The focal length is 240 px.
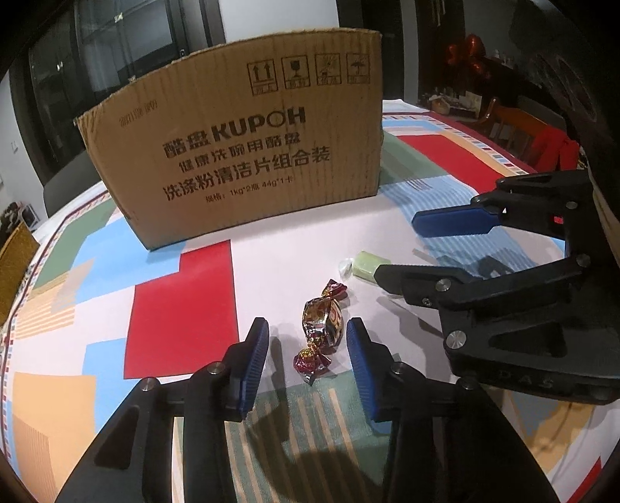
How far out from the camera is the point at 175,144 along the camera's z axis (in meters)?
0.13

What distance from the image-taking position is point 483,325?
0.06m

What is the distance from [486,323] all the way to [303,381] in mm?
91

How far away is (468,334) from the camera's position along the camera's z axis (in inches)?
2.39

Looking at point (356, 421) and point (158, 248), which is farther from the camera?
point (158, 248)

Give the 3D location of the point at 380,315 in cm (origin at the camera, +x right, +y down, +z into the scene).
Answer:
(4.3, 3.1, 13.3)

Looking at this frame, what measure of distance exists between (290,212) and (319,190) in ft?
0.10

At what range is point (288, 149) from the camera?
15.7cm

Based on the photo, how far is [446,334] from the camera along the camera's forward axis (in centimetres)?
7.0

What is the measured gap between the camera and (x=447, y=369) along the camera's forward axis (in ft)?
0.34

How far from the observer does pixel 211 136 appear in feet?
0.44

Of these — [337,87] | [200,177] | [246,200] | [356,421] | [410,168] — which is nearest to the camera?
[356,421]

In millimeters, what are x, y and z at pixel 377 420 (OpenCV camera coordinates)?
(23, 51, 63)

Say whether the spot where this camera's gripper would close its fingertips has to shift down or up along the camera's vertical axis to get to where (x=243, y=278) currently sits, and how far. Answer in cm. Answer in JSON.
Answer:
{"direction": "up", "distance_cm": 2.4}

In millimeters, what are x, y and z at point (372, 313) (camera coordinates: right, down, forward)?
(38, 29, 135)

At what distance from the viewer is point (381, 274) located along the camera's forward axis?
0.395 feet

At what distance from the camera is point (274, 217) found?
0.20m

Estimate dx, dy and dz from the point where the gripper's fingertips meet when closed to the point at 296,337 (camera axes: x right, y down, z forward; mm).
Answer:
(-6, 8, 0)

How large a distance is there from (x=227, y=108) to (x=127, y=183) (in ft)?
0.32

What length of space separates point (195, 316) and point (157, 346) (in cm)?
3.7

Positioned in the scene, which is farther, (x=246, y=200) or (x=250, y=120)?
(x=246, y=200)

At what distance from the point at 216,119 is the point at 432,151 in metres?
0.29

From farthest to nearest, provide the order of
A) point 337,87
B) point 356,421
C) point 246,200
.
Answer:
point 246,200 > point 337,87 > point 356,421

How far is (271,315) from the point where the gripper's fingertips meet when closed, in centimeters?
2.4

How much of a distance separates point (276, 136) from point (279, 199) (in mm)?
55

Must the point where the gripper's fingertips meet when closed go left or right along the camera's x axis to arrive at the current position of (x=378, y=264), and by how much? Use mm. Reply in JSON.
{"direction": "right", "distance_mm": 46}

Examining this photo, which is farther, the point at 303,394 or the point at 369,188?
the point at 369,188
